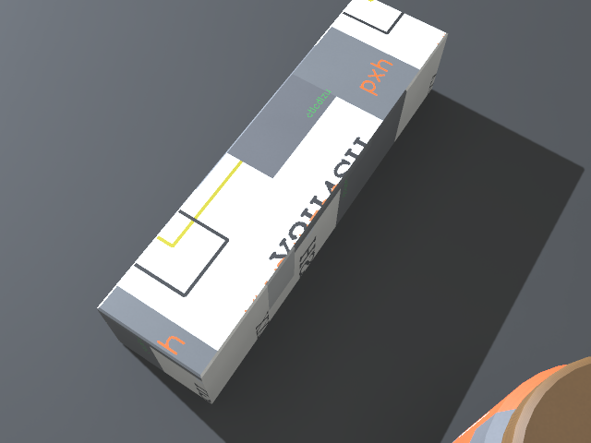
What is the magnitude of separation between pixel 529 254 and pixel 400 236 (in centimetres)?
5.7

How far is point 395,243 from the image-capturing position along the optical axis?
0.306m

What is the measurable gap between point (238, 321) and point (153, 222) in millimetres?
84

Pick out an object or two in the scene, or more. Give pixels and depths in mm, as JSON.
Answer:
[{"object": "box", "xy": [274, 198], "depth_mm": 269}]

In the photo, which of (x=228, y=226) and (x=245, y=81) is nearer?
(x=228, y=226)

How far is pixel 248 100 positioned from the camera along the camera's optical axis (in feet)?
1.120

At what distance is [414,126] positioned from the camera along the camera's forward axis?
1.099ft

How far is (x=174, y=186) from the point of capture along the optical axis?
31.8 cm

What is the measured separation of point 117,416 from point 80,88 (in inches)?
6.52

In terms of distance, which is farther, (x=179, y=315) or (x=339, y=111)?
(x=339, y=111)

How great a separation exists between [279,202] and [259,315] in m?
0.044

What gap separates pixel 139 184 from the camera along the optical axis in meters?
0.318

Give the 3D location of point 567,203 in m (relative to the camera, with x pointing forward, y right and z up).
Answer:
(0.316, 0.125, 0.008)

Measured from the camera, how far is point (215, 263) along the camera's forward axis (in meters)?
0.256

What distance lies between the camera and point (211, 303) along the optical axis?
249 millimetres

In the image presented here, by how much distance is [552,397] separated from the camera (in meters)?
0.171

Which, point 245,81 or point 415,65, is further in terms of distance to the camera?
point 245,81

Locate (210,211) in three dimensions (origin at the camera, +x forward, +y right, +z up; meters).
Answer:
(0.266, -0.033, 0.004)
